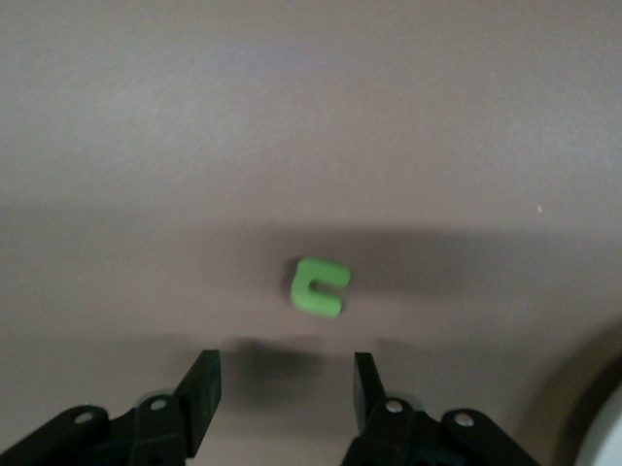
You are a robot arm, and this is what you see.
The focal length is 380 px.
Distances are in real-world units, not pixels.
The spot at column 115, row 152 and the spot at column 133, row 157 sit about 0.9 centimetres from each other.
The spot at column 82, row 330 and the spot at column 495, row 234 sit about 20.3 centimetres from each other.
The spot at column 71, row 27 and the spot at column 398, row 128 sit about 15.1 centimetres from each other.
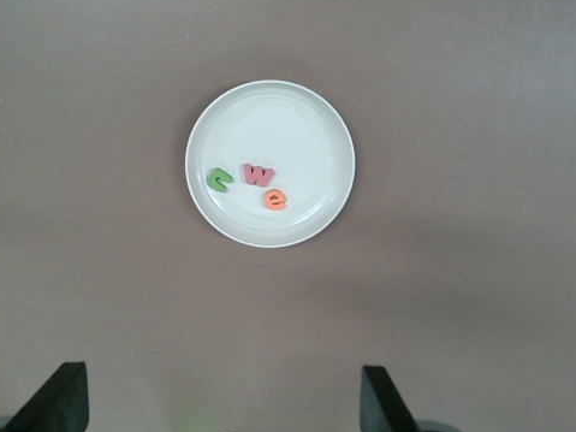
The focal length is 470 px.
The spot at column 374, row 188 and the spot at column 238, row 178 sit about 16.6 centimetres from each other.
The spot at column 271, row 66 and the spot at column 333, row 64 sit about 7.2 centimetres from each other.
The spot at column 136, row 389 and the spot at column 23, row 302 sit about 19.6 centimetres from each other.
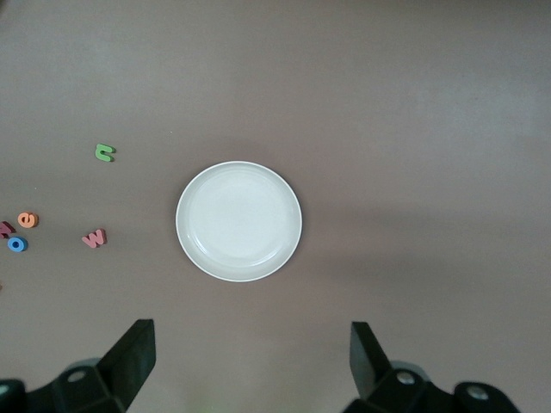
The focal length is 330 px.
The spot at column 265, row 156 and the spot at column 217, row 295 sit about 25.5 centimetres from each other.
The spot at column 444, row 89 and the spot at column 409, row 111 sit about 6.3 centimetres from each other.
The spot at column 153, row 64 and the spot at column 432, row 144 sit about 44.7 centimetres from each other.
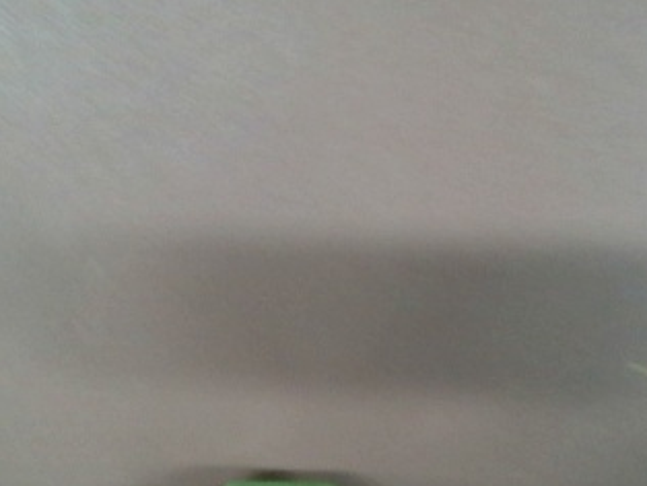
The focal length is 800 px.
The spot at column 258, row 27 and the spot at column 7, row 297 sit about 7.5 centimetres from each other.
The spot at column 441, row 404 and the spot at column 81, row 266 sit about 8.0 centimetres from each other.
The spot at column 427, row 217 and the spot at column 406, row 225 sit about 0.5 centimetres from each other.
